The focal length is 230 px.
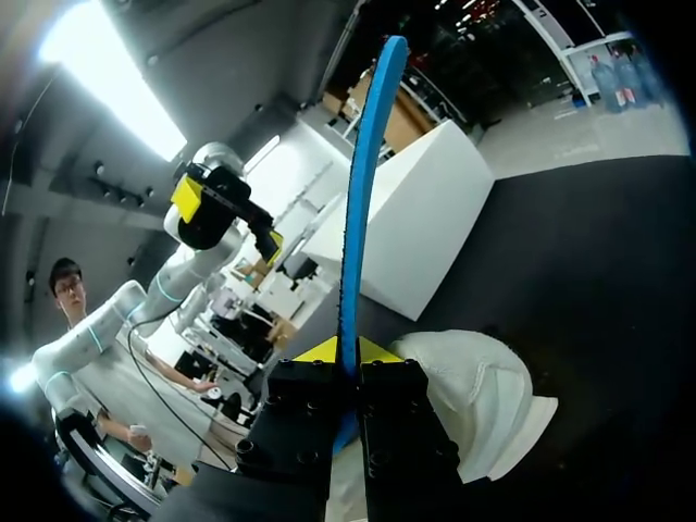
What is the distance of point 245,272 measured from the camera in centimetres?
394.2

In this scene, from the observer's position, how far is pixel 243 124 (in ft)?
12.873

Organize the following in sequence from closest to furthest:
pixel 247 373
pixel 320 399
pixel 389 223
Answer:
1. pixel 320 399
2. pixel 389 223
3. pixel 247 373

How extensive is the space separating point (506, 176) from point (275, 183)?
397.5 centimetres

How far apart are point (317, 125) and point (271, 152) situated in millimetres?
1145

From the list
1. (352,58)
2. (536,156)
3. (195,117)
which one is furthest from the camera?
(352,58)

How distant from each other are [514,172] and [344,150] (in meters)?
3.690

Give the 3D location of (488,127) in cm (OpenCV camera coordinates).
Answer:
(203.0, -188.2, 252.9)

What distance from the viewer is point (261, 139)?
162.58 inches

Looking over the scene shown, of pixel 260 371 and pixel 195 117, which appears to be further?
pixel 195 117

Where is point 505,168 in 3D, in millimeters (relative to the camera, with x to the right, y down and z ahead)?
(1453, -829, 1684)

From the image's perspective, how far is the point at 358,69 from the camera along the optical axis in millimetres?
3618

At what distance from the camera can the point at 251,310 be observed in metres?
4.090

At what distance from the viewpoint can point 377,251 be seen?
0.896 feet

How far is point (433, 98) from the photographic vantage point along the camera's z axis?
98.57 inches

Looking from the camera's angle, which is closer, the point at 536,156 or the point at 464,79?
the point at 536,156

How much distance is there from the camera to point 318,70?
126.42 inches

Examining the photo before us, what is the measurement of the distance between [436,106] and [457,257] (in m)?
3.234

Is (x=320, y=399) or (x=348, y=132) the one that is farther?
(x=348, y=132)

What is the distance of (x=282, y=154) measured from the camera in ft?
14.036

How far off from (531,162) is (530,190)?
1.829m

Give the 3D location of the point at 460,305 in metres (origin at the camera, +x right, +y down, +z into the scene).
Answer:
(0.136, 0.060, 0.257)

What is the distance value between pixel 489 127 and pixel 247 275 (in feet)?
15.494
